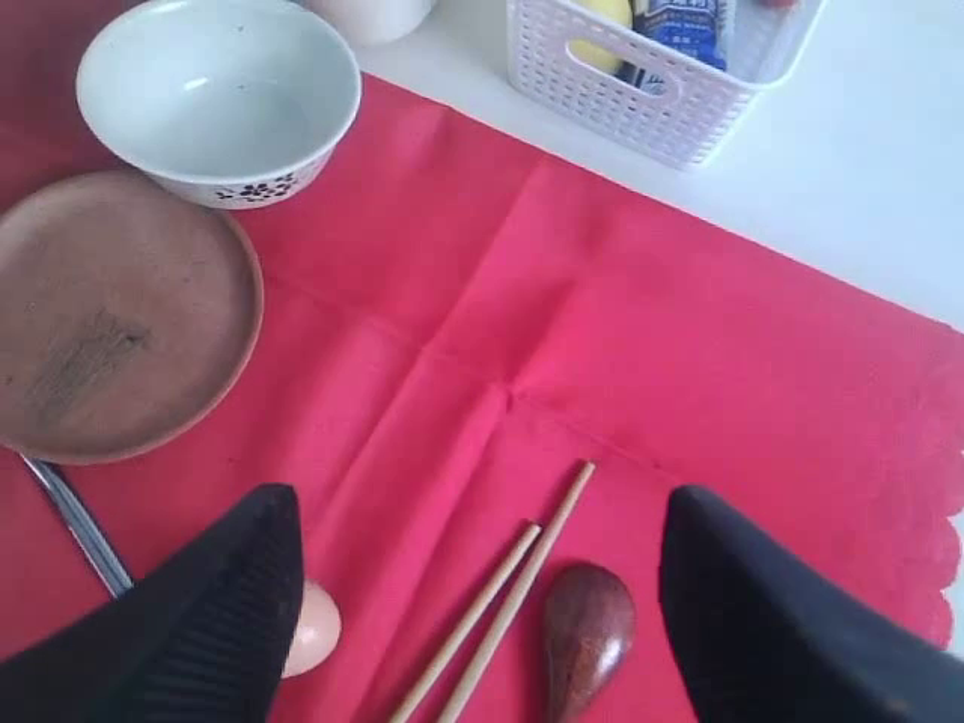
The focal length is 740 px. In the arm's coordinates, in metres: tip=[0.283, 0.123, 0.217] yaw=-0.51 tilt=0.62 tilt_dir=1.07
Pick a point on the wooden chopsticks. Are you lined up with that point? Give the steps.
Wooden chopsticks: at (517, 591)
Going straight down, the gripper lands at: (473, 532)
Gap right in the picture ≈ 0.019 m
Gap up in the picture ≈ -0.025 m
Picture right, in the arm's axes = (cos(yaw), sin(yaw)) = (cos(-0.51), sin(-0.51)) = (0.873, -0.488)
Picture up, in the arm's axes = (-sin(yaw), cos(yaw)) = (0.488, 0.873)
Move = gap right × picture right + gap up × picture up = 0.019 × (0.873, -0.488) + (-0.025) × (0.488, 0.873) = (0.004, -0.031) m
New position = tip + move = (0.283, 0.123) + (0.004, -0.031) = (0.287, 0.092) m
Length of the move = √(0.004² + (-0.031)²) = 0.031 m
Lined up (within 0.02 m)? 0.031 ≥ 0.02, so no
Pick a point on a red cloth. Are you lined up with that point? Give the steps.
Red cloth: at (678, 377)
Going straight down, the gripper lands at: (473, 532)
Gap right in the picture ≈ 0.101 m
Gap up in the picture ≈ 0.077 m
Picture right, in the arm's axes = (cos(yaw), sin(yaw)) = (cos(-0.51), sin(-0.51)) = (0.873, -0.488)
Picture up, in the arm's axes = (-sin(yaw), cos(yaw)) = (0.488, 0.873)
Move = gap right × picture right + gap up × picture up = 0.101 × (0.873, -0.488) + 0.077 × (0.488, 0.873) = (0.126, 0.018) m
New position = tip + move = (0.283, 0.123) + (0.126, 0.018) = (0.409, 0.141) m
Length of the move = √(0.126² + 0.018²) = 0.127 m
Lined up (within 0.02 m)? 0.127 ≥ 0.02, so no
